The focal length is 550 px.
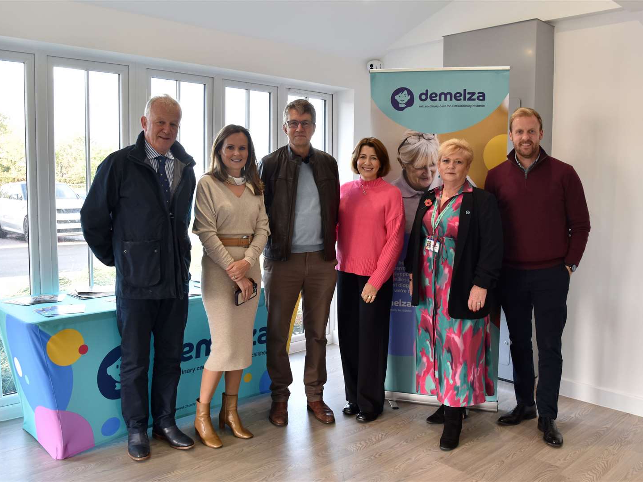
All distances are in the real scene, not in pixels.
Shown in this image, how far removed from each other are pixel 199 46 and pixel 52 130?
1.02 m

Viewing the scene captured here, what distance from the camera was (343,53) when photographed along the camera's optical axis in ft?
13.9

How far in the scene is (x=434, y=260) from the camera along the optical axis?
2.81 metres

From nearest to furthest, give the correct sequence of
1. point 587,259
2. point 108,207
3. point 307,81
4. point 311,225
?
1. point 108,207
2. point 311,225
3. point 587,259
4. point 307,81

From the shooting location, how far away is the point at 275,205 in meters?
2.88

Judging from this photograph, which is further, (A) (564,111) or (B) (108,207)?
(A) (564,111)

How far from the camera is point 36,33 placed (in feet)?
9.34

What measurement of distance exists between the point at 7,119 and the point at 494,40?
298cm

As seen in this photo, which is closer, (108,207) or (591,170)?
(108,207)

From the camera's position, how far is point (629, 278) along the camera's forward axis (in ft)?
10.8

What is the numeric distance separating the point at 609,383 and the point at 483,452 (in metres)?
1.18

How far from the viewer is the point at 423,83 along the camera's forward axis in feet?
10.4

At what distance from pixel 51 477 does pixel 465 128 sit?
2.71m

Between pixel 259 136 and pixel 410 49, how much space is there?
1.37m

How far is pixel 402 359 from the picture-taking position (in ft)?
11.0

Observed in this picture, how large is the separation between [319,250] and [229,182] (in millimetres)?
617

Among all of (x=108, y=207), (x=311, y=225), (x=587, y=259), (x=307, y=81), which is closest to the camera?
(x=108, y=207)

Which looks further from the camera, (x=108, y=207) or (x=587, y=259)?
(x=587, y=259)

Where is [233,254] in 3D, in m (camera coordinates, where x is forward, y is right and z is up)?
(2.68, -0.43, -0.06)

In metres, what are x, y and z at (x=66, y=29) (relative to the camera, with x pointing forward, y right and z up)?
(2.94, -1.35, 1.12)

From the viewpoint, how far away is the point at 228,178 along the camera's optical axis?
2679mm

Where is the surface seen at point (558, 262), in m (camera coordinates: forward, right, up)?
(2.80, 1.21, -0.11)

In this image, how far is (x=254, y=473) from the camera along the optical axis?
2.48 metres
